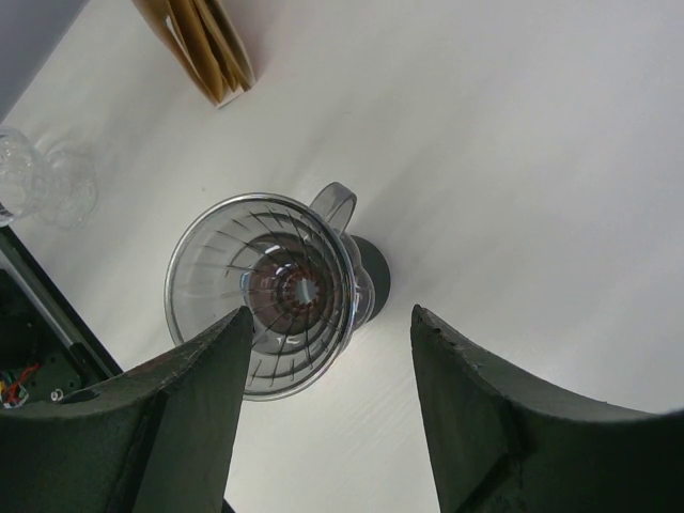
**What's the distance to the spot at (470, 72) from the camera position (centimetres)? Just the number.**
39.2

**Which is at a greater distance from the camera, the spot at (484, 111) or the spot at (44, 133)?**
spot at (44, 133)

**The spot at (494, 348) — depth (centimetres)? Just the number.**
37.5

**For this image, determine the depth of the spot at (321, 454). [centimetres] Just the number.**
41.1

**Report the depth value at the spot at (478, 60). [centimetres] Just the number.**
39.0

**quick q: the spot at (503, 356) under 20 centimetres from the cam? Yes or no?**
No.

